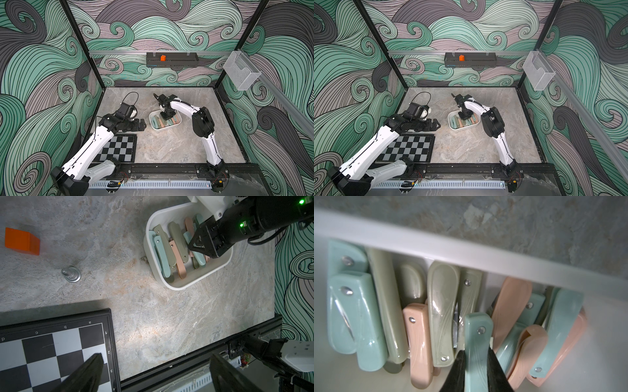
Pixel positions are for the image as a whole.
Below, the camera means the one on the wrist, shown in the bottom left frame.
How far up or down in the gripper frame must the TCP shift to be aligned with the silver chess pawn at (71, 276)?

Up by 0.029 m

gripper to the silver chess pawn at (71, 276): go left or go right?

Left

Report fingertip-to-box at (186, 284) range.

~0.193 m

Along the approach direction, how far must the gripper still advance to reach the silver chess pawn at (71, 276)?

~0.131 m

